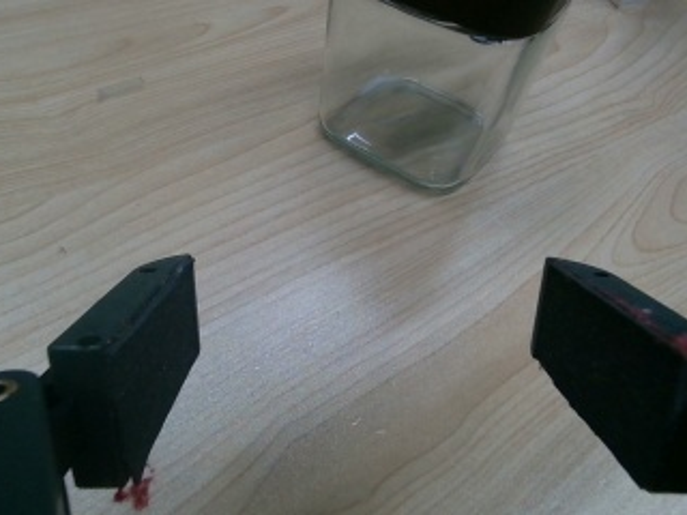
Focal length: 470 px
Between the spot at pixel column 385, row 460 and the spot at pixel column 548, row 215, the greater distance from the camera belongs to the spot at pixel column 548, row 215.
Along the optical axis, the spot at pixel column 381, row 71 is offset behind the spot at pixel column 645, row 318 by 96 mm.
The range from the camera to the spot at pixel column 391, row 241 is 173 mm.
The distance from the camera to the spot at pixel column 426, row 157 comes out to 184 mm.
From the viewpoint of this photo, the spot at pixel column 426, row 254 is 172 mm away.
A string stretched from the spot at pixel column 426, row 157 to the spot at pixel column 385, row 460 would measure 112 mm.
